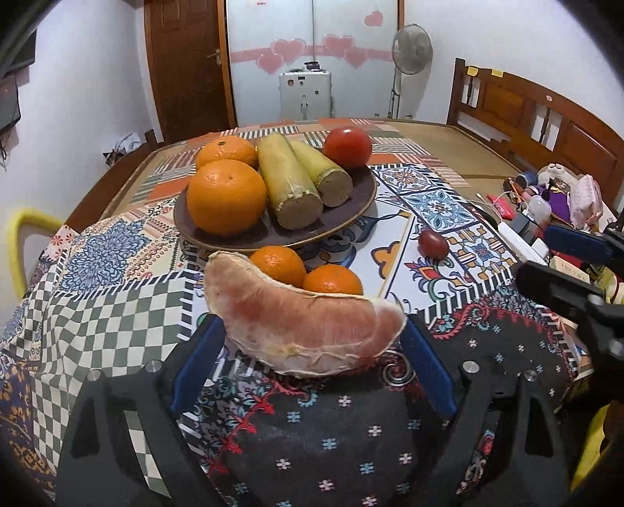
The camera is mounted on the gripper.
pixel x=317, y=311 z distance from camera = 10 cm
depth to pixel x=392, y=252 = 18 cm
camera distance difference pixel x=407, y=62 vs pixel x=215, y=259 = 109 cm
